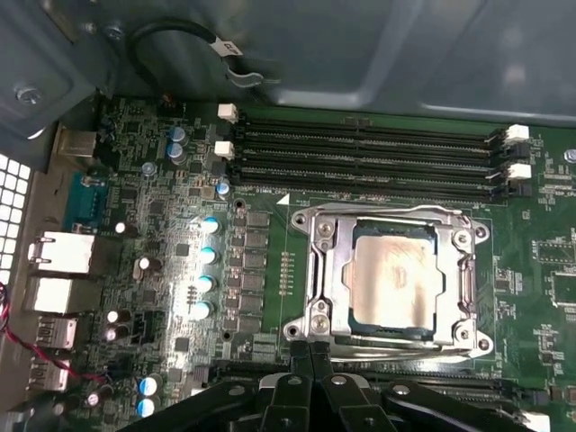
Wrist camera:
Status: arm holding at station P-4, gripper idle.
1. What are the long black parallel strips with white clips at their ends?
memory (RAM) slots
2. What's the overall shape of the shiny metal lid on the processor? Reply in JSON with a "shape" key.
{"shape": "roughly rectangular"}
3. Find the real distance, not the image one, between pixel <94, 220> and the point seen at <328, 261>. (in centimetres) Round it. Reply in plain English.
Straight line: 12 cm.
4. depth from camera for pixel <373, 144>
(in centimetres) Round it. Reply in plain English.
About 19 cm from the camera.
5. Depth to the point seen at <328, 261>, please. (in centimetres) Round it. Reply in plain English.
Looks like 18 cm.
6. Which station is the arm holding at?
Station P-4
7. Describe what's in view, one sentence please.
A black gripper reaches in over a green circuit board inside a metal case, with a CPU in its socket, memory slots and rear ports visible.
